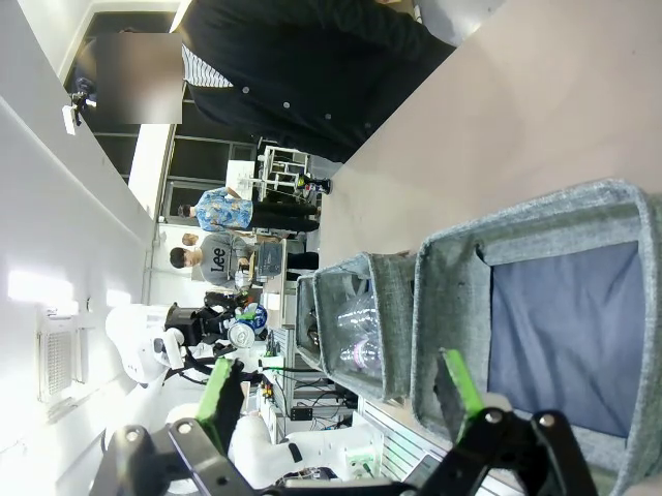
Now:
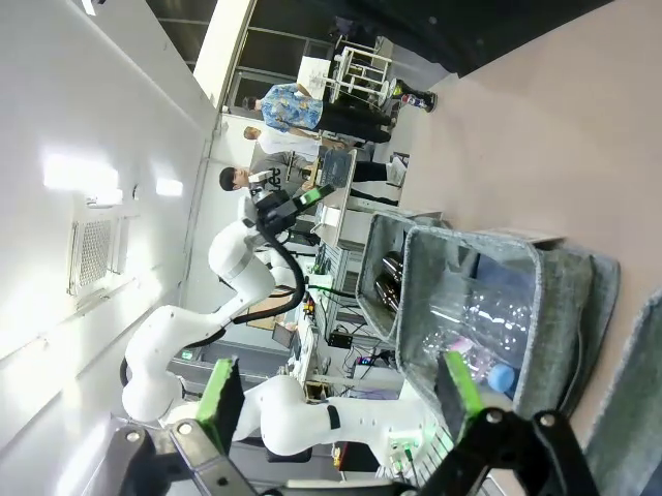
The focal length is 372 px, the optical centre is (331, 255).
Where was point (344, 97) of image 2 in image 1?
[272, 194]
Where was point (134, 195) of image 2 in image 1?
[88, 307]
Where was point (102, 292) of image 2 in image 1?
[70, 401]
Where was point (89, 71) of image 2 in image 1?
[39, 188]
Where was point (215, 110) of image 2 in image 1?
[152, 221]
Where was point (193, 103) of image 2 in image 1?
[132, 216]
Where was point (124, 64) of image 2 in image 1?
[69, 181]
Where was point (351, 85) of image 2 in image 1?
[276, 182]
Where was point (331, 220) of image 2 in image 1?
[273, 305]
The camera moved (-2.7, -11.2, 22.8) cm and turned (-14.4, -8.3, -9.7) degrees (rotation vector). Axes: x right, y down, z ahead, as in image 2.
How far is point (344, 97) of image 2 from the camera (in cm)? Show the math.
Match in image 1: (272, 194)
Lens distortion: too large to triangulate
Estimated depth ~ 476.7 cm
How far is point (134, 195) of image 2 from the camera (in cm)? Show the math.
Match in image 1: (88, 307)
Lens distortion: too large to triangulate
Estimated depth ~ 328.6 cm
